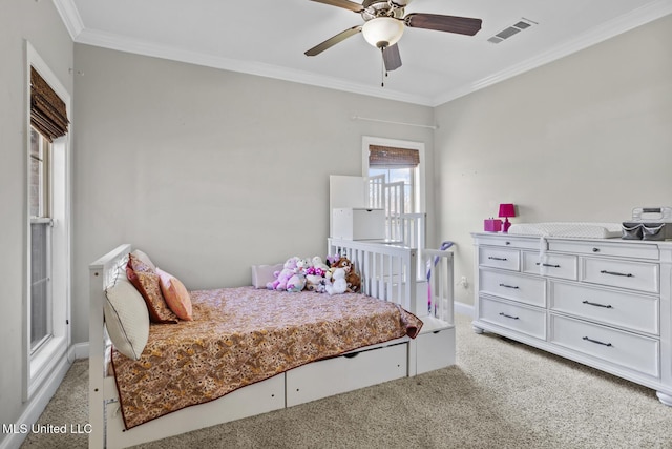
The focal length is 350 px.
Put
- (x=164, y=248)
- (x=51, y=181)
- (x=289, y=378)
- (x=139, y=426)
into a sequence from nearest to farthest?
(x=139, y=426)
(x=289, y=378)
(x=51, y=181)
(x=164, y=248)

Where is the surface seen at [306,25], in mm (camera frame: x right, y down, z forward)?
(-230, -1523, 2723)

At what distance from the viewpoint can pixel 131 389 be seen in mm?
1690

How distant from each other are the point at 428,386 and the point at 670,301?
1.53 meters

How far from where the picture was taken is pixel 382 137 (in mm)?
4184

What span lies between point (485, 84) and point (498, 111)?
0.34 m

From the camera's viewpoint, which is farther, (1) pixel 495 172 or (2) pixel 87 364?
(1) pixel 495 172

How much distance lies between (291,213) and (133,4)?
208 cm

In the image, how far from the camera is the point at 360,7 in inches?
76.9

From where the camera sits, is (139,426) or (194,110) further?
(194,110)

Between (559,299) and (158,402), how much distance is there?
9.14 ft

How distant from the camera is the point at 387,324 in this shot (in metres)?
2.40

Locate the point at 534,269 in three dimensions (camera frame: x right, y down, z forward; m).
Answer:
(1.63, 0.37, 2.91)

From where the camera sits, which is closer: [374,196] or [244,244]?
[244,244]

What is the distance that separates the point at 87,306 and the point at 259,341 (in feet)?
5.89

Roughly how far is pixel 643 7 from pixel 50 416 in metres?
4.63

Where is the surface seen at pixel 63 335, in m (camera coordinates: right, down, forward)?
(-2.03, 0.83, 2.64)

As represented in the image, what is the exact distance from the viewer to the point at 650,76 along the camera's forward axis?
2.60 m

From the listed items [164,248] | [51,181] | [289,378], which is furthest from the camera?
[164,248]

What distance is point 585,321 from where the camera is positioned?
8.36 ft

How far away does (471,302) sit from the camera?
4012 mm

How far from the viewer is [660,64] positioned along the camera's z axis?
2.54 m

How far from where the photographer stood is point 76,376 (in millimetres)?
2510
